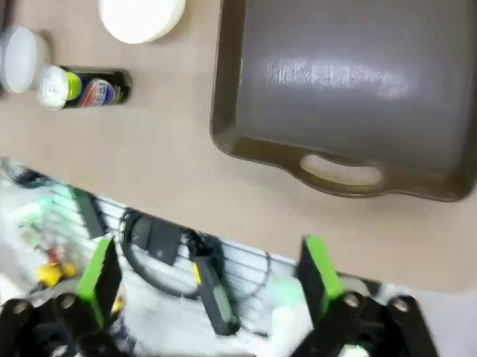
For a 3 centimetres opening, is the can seen at <66, 87> narrow enough? Write 1 for yes and 0 for no.
0
What's the camera's distance to the can seen at <66, 87>? Tell me briefly.
33.7 centimetres.
